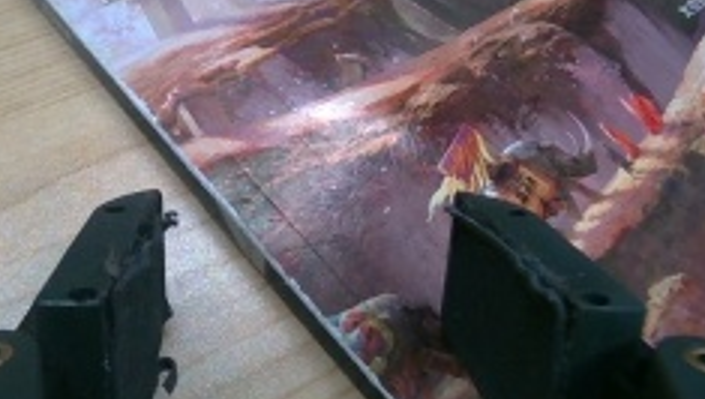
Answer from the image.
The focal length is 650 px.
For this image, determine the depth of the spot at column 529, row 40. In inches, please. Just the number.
6.2
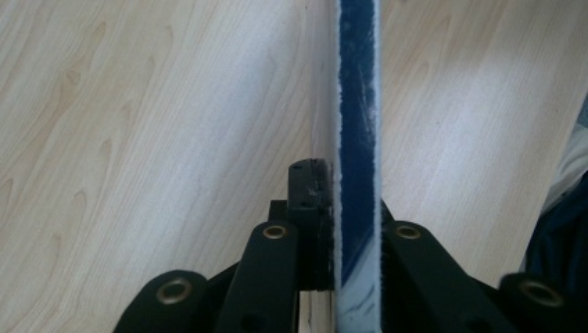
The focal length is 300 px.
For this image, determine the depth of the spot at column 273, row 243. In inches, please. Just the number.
2.8
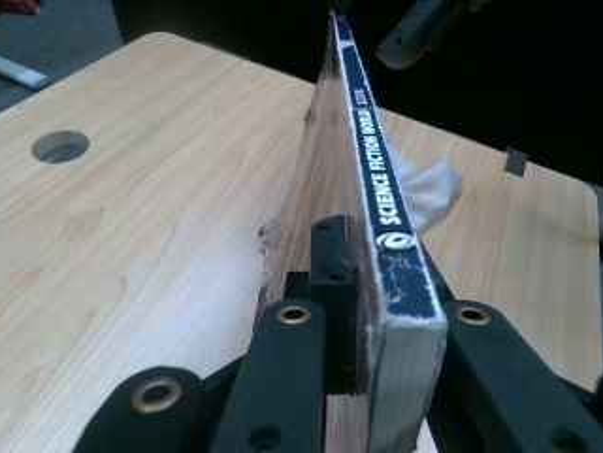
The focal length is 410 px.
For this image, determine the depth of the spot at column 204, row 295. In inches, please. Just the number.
12.4
